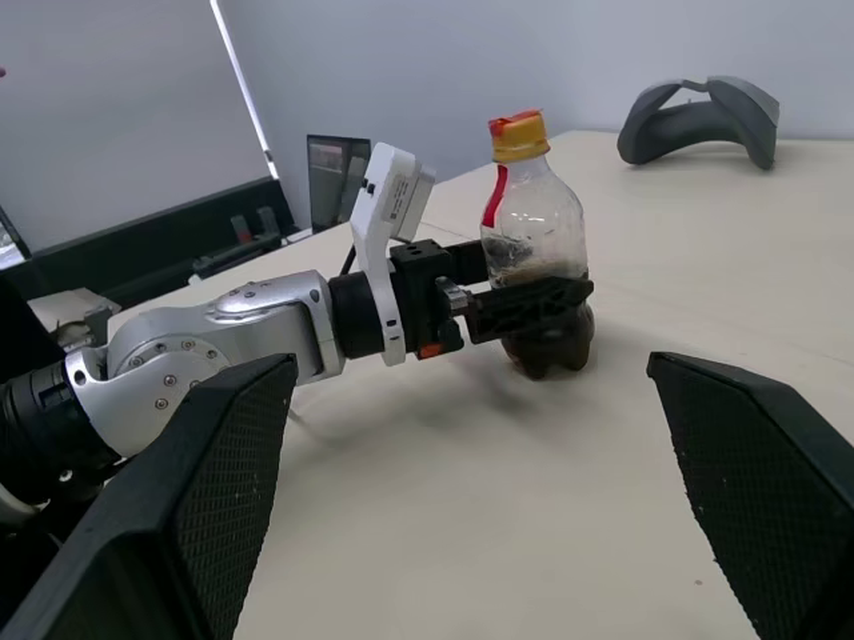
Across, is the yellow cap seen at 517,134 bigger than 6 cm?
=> no
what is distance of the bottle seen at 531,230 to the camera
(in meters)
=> About 0.289 m.
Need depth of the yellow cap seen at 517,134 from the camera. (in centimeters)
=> It's roughly 27.8 cm from the lens.
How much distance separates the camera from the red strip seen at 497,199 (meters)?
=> Roughly 0.297 m from the viewpoint.
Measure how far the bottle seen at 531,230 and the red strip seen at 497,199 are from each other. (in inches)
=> 1.1 in or so.
